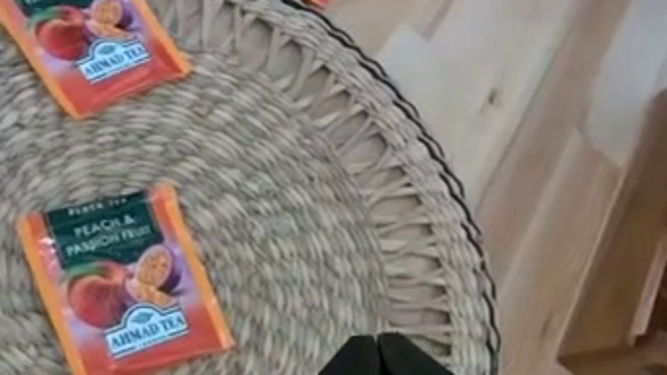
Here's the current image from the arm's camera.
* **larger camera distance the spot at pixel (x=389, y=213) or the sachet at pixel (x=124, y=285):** the spot at pixel (x=389, y=213)
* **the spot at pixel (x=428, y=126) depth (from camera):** 0.372 m
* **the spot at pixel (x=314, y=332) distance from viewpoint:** 0.286 m
